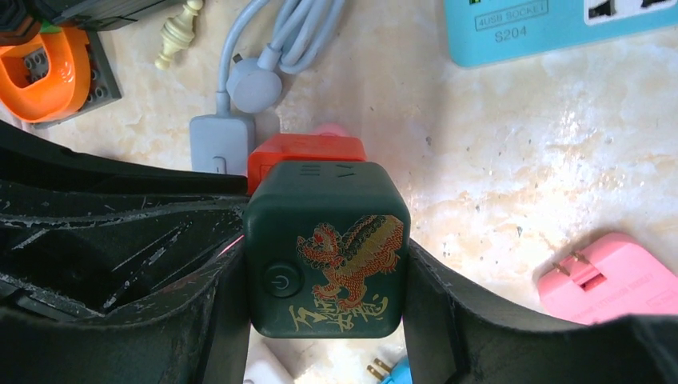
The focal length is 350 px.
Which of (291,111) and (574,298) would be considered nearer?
(574,298)

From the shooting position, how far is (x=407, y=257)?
0.12 metres

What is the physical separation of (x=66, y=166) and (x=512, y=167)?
234 mm

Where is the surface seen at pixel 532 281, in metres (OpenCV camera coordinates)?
(0.132, 0.059, 0.235)

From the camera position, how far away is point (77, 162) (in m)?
0.14

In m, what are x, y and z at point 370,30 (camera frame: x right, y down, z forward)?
(0.020, -0.106, 0.224)

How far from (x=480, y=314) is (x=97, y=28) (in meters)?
0.33

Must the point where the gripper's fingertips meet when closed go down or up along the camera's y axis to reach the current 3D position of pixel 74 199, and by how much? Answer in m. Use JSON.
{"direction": "up", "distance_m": 0.019}

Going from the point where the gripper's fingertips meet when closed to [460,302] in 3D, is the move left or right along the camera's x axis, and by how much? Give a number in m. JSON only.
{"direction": "right", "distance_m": 0.032}

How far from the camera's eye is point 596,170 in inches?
7.98

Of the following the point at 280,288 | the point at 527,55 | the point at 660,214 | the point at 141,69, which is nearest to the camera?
the point at 280,288

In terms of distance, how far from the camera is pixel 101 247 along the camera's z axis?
12.7cm

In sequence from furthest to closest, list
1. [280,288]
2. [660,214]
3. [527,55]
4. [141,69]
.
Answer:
[141,69], [660,214], [527,55], [280,288]

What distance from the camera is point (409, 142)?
9.32 inches

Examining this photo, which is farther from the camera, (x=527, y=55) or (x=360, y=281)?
(x=527, y=55)

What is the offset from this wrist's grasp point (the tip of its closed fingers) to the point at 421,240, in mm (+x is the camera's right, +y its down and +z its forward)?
(65, 13, 106)

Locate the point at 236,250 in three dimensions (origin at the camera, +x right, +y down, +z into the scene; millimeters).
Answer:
(-36, 19, 119)

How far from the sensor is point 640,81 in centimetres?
18.4

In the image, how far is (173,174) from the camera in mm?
164

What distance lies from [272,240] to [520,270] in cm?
19.4

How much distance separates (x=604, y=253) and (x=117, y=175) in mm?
261

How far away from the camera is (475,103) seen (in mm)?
215

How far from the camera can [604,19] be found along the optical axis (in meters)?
0.16

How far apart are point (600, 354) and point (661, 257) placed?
0.760 ft

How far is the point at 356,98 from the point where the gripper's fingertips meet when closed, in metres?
0.13

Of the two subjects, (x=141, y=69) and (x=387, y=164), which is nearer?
(x=387, y=164)

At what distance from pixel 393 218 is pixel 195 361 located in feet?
0.23
